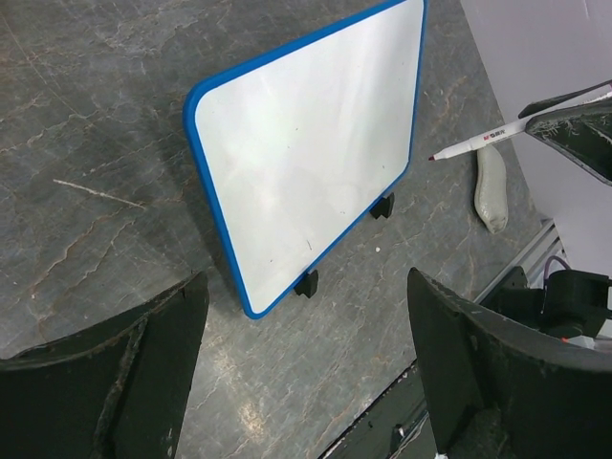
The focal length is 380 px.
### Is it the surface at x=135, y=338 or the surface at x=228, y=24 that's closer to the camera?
the surface at x=135, y=338

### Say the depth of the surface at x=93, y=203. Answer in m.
about 0.30 m

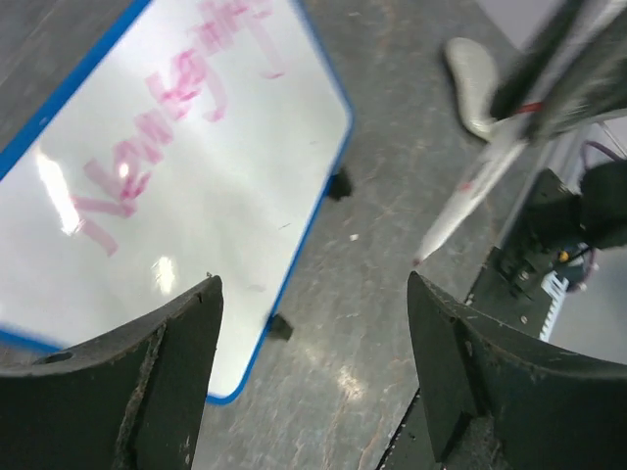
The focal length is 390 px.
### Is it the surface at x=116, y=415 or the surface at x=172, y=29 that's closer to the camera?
the surface at x=116, y=415

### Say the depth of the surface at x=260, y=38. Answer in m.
about 0.28 m

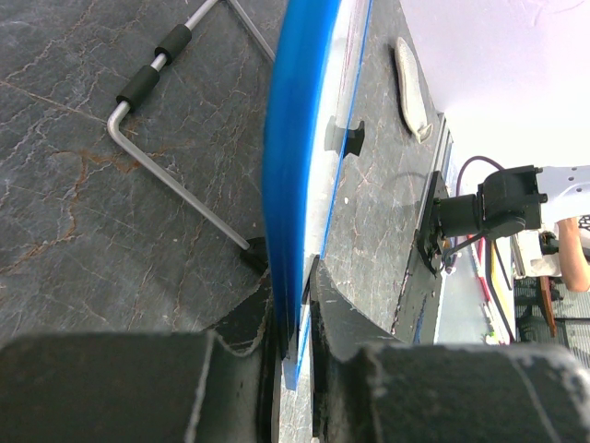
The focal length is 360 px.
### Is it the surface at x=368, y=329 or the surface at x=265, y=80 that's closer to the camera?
the surface at x=368, y=329

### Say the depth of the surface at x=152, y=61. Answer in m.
about 0.20 m

